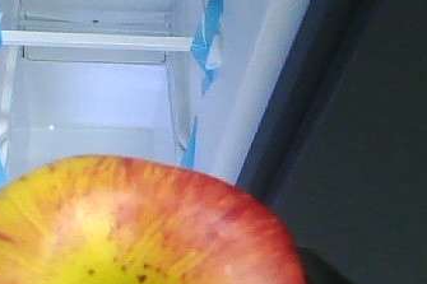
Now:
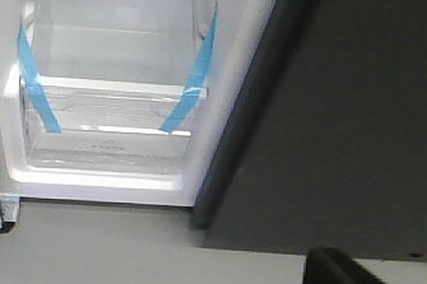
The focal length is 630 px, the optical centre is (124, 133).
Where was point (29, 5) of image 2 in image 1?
[3, 122]
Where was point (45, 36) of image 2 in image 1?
[20, 140]
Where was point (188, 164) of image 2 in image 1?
hidden
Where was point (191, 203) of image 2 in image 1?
out of view
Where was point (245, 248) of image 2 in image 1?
out of view
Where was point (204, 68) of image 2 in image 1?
hidden
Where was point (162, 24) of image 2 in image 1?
[142, 122]
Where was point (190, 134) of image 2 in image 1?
hidden
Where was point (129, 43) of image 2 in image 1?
[109, 143]
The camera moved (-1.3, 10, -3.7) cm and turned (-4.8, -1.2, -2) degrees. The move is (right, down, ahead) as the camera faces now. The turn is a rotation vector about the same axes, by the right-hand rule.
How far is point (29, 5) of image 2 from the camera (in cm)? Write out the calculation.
Same point in image 1: (3, 122)
Lens distortion: small
Corrected for the turn = (3, 122) rotated by (4.8, 1.2, 2) degrees = (17, 65)
Shift in y = 65 - 5 = 60 px
Pixels from centre = 65 - 133 = -68 px
Depth = (focal length × move down - pixels from centre × move ahead) / shift = (630 × 10 - (-68) × (-3.7)) / 60 = (6300 - 251.6) / 60 = 6048.4 / 60 = 100.8 cm
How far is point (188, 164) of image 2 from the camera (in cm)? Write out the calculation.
Same point in image 1: hidden, so can't triangulate
Depth ≈ 113.7 cm
